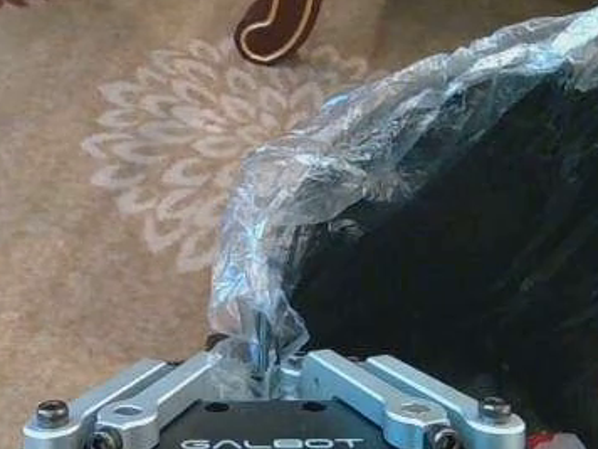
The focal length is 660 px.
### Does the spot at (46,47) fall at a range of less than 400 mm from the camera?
no

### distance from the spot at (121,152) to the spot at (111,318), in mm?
It comes to 213 mm.

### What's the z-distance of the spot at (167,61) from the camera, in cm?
Around 83.2 cm.

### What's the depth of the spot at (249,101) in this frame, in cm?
The camera is 81.6 cm from the spot at (249,101).

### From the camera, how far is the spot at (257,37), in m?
I'd say 0.847 m.

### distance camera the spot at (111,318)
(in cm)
I'd estimate 57.4 cm.

